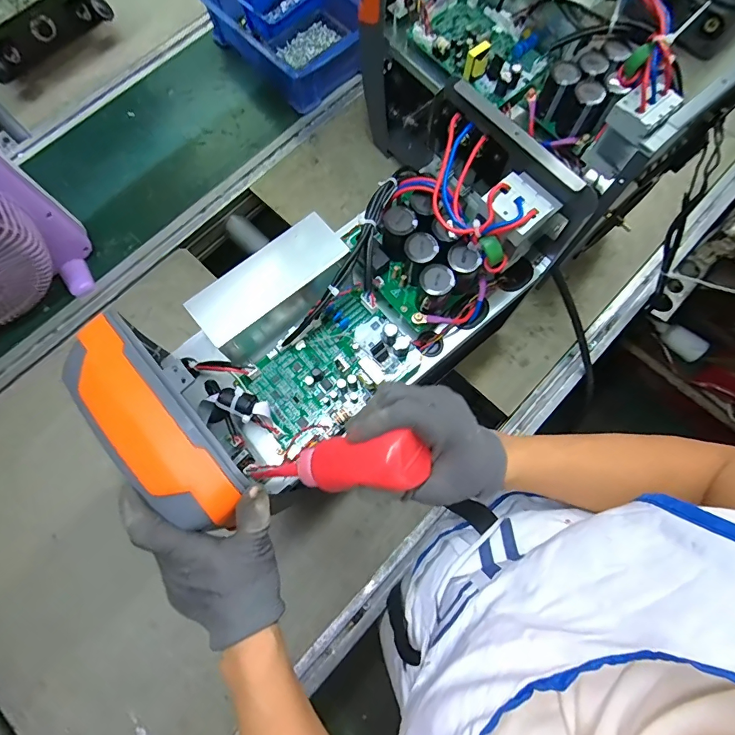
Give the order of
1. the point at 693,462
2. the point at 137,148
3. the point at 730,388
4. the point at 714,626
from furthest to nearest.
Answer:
the point at 730,388
the point at 137,148
the point at 693,462
the point at 714,626

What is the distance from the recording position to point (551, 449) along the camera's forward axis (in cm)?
36.2

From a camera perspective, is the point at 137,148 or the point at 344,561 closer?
the point at 344,561

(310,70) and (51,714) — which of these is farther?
(310,70)

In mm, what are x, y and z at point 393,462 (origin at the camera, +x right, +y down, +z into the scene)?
(17, 62, 279)

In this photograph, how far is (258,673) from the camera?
305 mm

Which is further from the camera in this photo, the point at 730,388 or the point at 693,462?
the point at 730,388

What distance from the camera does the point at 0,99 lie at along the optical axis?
826 millimetres

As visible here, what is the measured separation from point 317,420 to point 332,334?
0.093m

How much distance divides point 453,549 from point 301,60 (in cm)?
85.8

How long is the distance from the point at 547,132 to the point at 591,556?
49.9 centimetres

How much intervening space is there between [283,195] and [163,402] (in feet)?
1.802

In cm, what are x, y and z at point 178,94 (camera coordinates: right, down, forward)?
(-35.9, -51.8, 80.7)

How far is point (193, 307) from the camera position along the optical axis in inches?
15.70

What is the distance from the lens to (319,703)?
116.5 cm

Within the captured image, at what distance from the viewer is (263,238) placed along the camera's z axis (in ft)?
2.517

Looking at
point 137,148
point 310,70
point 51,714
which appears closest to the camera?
point 51,714

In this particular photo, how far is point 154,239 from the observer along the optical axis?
74.5 cm

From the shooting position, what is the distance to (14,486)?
63.3 cm

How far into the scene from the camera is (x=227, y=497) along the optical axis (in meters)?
0.312

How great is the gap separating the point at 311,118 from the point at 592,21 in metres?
0.501

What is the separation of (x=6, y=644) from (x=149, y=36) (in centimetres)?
111.7

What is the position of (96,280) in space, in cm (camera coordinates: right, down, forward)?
(-46.3, -14.9, 72.7)
